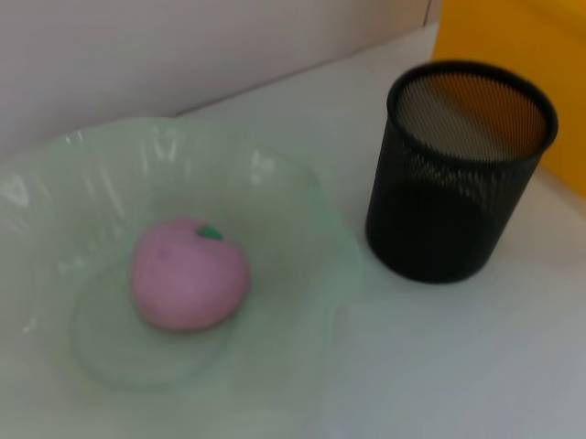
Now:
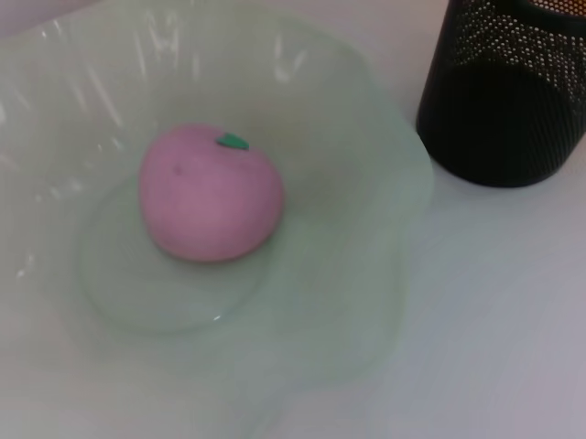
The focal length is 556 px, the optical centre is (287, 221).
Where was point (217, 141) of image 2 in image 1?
[197, 232]
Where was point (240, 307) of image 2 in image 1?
[204, 372]
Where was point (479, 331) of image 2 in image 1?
[404, 404]
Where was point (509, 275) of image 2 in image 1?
[433, 358]
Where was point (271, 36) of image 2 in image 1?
[249, 152]
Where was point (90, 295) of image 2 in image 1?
[79, 355]
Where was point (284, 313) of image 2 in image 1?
[241, 378]
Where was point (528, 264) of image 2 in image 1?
[449, 350]
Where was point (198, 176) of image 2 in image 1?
[179, 258]
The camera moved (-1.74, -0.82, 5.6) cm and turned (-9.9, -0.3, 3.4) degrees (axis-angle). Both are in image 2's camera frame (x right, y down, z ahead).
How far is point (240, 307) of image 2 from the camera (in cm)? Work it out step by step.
Match in image 1: (204, 372)
Lens distortion: small
Without the rotation = (204, 372) rotated by (9.9, 0.3, -3.4) degrees = (216, 277)
Parallax in y = 277 - 307 = -30 px
Pixels from centre = 277 - 221 = 56 px
Depth = (focal length × move down - pixels from centre × move ahead) / parallax = (556 × (-0.82) - 56 × 5.6) / (-30) = (-455.92 - 313.6) / (-30) = -769.52 / (-30) = 25.7 cm
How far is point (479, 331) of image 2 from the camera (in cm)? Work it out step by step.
Match in image 1: (404, 404)
Lens distortion: small
Without the rotation = (404, 404) rotated by (9.9, 0.3, -3.4) degrees = (410, 296)
Parallax in x = 410 - 479 = -69 px
Pixels from centre = 410 - 287 = 123 px
Depth = (focal length × move right - pixels from centre × move ahead) / parallax = (556 × (-1.74) - 123 × 5.6) / (-69) = (-967.44 - 688.8) / (-69) = -1656.24 / (-69) = 24.0 cm
